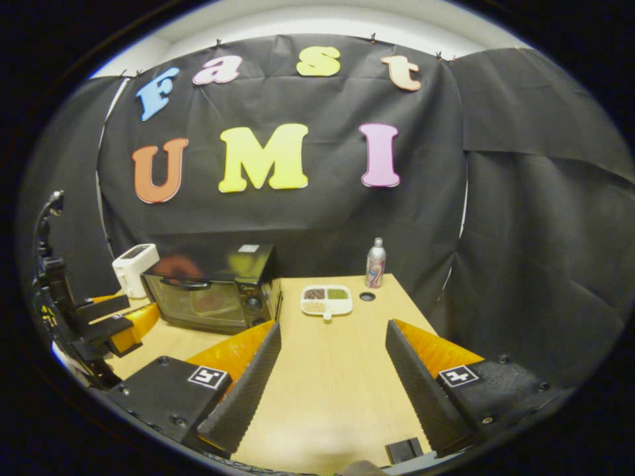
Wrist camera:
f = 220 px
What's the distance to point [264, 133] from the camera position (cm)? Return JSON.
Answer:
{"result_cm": 69}
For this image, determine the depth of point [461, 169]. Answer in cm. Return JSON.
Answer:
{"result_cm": 71}
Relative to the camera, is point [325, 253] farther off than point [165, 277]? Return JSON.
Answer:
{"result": true}
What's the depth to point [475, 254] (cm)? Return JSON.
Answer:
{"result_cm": 68}
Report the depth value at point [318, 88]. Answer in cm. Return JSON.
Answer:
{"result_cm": 64}
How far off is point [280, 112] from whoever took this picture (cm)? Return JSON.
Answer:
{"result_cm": 67}
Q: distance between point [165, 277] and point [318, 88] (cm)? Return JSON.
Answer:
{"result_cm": 89}
